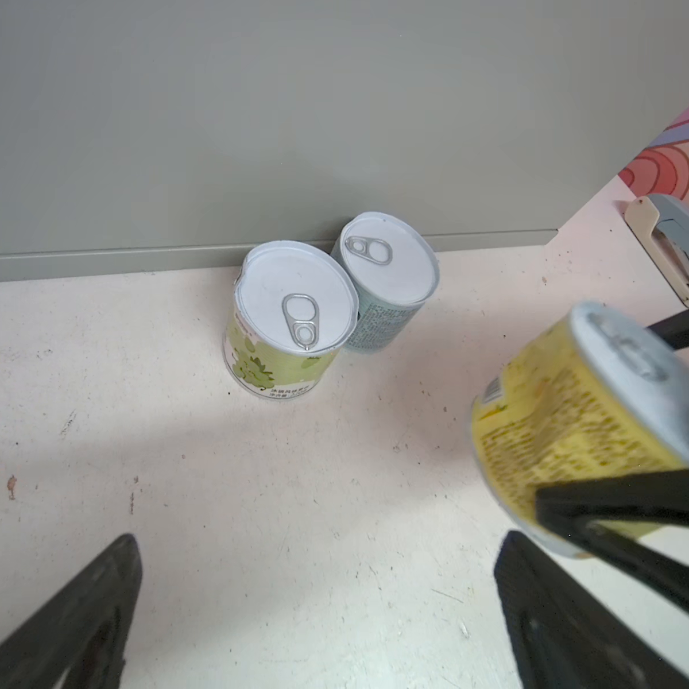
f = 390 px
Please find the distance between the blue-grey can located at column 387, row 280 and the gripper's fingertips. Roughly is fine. 186 mm
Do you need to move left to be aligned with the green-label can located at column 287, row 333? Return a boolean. True
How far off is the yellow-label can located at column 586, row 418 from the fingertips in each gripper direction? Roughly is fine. Right by 92 mm / up by 7 mm / forward by 42 mm
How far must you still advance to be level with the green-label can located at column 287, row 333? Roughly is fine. 128 mm
